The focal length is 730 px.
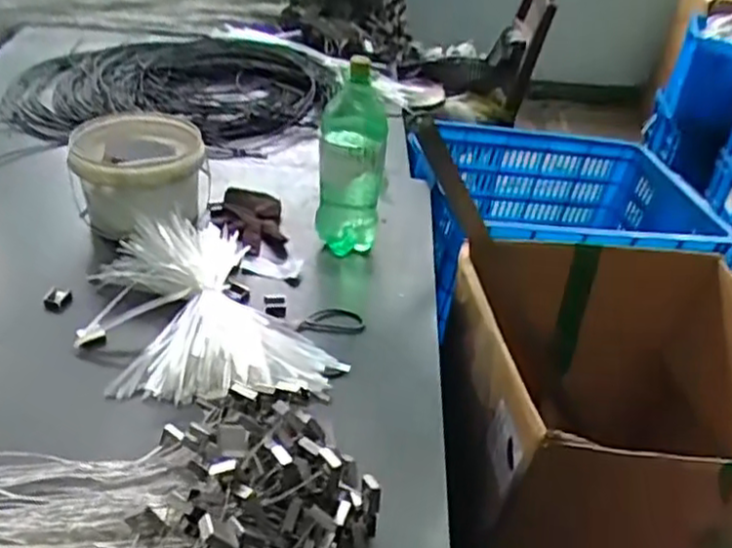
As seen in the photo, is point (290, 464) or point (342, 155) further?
point (342, 155)

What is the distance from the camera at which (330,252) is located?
130.2 cm

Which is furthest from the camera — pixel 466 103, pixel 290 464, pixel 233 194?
pixel 466 103

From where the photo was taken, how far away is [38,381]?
38.74 inches

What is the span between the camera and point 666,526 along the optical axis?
100.1 centimetres

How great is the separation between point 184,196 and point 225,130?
549mm

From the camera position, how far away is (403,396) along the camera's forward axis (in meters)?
1.080

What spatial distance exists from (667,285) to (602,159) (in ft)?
2.147

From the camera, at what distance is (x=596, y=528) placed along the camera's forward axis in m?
1.018

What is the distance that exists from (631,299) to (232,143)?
930 millimetres

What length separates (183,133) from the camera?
1.345m

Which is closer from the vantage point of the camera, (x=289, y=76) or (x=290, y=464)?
(x=290, y=464)

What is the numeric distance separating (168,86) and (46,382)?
3.821 feet

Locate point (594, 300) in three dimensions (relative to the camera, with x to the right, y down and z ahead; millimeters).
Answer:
(450, 53, 1433)

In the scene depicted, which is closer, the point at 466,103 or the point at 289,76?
the point at 289,76

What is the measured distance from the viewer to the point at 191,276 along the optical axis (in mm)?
1100

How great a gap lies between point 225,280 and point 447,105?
1558 millimetres

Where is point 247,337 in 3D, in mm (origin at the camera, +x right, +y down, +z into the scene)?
(-166, 90, 1020)

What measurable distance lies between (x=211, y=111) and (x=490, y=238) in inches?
34.77

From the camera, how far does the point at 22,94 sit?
1.888m

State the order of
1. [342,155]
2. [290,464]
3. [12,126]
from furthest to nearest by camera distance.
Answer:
[12,126], [342,155], [290,464]

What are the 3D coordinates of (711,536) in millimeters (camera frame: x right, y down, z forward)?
(481, 367, 1016)

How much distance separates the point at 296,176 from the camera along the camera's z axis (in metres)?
1.594
